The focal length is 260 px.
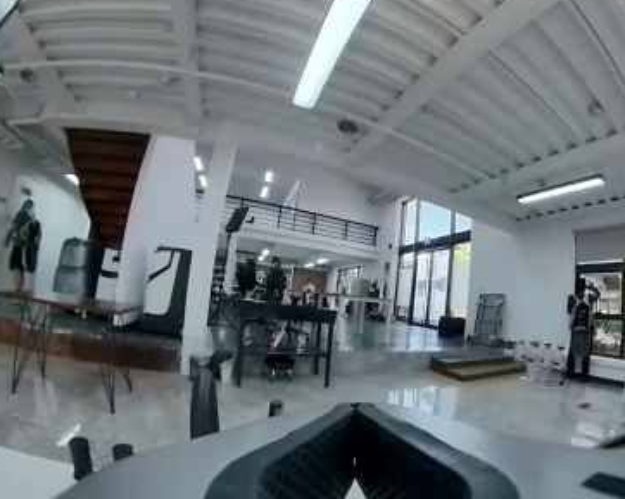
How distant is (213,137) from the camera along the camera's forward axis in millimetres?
3008

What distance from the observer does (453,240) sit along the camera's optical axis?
4.95 metres

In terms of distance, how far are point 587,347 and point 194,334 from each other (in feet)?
18.24

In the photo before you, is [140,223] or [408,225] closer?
[140,223]

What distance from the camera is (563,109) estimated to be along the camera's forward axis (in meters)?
1.63

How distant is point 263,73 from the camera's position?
7.456ft

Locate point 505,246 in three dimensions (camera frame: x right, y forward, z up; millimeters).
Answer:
(4003, 4582, 144)

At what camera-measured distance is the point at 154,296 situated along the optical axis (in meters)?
2.98

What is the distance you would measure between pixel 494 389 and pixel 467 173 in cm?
303.5

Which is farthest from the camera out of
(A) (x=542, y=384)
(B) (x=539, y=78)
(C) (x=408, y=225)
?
(C) (x=408, y=225)

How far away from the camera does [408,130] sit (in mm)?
2737

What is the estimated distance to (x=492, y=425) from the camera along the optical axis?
1.65 m

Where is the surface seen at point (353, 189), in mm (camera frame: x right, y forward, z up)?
(840, 5460, 1296)

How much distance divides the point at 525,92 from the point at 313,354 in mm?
3332

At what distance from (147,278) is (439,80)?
377.5cm

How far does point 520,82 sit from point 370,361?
3597mm

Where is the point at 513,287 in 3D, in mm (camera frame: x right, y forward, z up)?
(3998, 4244, -707)

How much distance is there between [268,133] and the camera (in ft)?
10.38

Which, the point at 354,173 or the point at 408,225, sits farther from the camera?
the point at 408,225

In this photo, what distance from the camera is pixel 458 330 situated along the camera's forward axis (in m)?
4.93

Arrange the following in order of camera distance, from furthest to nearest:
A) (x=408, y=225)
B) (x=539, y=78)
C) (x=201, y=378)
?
(x=408, y=225)
(x=539, y=78)
(x=201, y=378)

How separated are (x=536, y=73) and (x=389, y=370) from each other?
3.82 m

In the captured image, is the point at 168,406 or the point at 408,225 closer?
the point at 168,406
